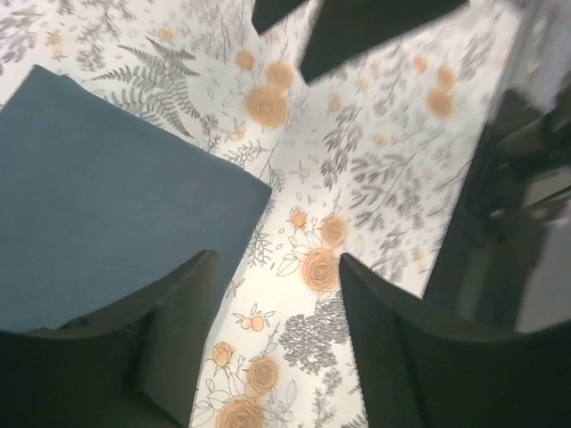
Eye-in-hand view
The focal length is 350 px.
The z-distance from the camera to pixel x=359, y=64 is 40.1 centimeters.
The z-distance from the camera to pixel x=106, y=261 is 27.6 centimeters.
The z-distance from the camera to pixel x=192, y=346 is 11.3 centimeters.
